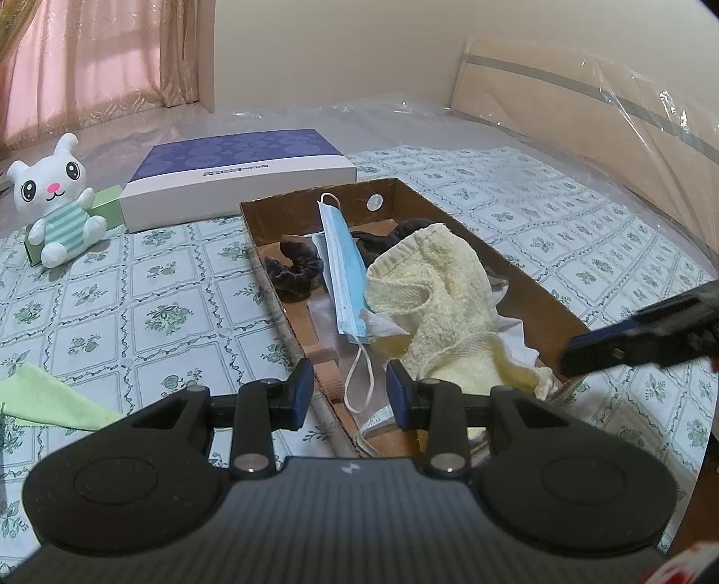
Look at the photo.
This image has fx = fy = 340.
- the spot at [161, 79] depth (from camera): 136cm
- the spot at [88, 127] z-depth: 128cm
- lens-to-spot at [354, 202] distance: 43cm
